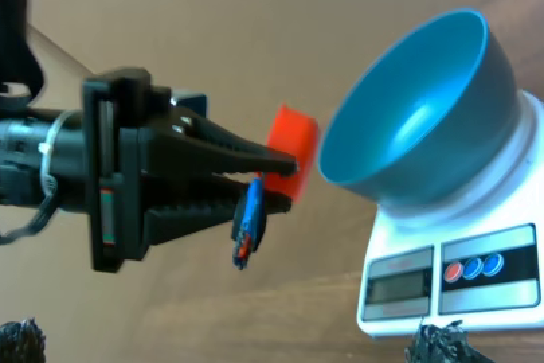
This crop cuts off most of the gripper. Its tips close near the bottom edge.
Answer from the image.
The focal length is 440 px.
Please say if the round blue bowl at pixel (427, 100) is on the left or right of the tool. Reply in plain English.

With respect to the fingers, the round blue bowl at pixel (427, 100) is located on the right.

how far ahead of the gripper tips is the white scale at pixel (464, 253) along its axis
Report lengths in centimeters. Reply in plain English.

Along the gripper's pointing direction, the white scale at pixel (464, 253) lies ahead of the fingertips by 19 cm.

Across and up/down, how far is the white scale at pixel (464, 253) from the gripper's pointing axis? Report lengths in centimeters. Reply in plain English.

The alignment correction needed for the white scale at pixel (464, 253) in the tool frame is 16 cm right and 10 cm down.

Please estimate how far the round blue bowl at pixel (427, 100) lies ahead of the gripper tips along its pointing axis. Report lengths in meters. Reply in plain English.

Along the tool axis, the round blue bowl at pixel (427, 100) sits beyond the tool tip by 0.33 m.

